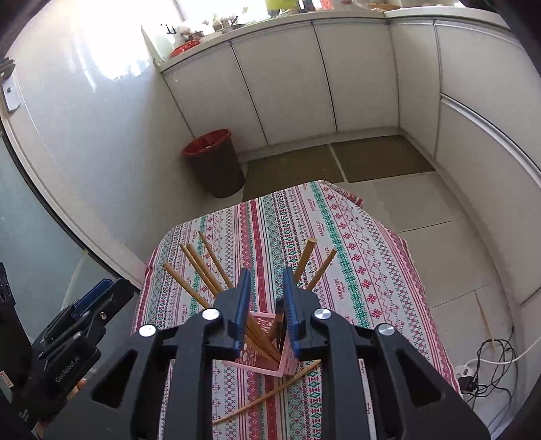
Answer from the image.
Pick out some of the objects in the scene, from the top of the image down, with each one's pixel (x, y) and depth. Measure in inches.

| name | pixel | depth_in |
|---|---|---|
| brown floor mat | [375, 158] | 36.8 |
| brown trash bin | [214, 161] | 36.0 |
| brown floor mat | [264, 176] | 43.1 |
| patterned tablecloth | [372, 279] | 12.5 |
| wooden chopstick | [272, 334] | 9.4 |

